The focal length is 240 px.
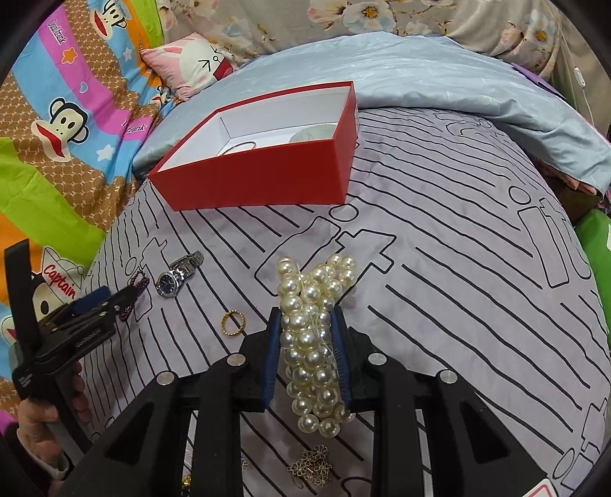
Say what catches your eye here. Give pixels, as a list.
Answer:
- pearl necklace [313,336]

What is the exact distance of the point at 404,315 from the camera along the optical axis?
0.454ft

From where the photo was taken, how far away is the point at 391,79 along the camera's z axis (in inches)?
12.51

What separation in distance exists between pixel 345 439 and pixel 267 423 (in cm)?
4.9

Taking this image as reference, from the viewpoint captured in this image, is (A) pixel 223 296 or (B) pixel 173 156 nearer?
(A) pixel 223 296

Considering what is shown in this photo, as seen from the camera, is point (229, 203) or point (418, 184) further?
point (229, 203)

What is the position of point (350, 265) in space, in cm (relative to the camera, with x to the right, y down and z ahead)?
(2.6, 0.5, 13.7)

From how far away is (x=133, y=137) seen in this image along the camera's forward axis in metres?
0.472

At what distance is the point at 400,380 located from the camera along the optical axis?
2.54 inches

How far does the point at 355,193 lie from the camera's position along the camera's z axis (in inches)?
8.24

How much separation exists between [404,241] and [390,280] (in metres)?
0.035

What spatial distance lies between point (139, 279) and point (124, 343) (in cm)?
7.8

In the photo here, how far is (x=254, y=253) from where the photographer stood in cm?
20.1

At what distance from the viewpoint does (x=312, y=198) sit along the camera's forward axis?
0.211 m

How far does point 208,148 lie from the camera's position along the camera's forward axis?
12.82 inches

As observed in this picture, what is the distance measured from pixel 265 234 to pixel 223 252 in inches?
1.69

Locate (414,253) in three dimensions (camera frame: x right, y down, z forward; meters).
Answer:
(0.078, -0.003, 0.159)

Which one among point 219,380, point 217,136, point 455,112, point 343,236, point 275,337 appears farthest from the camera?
point 217,136
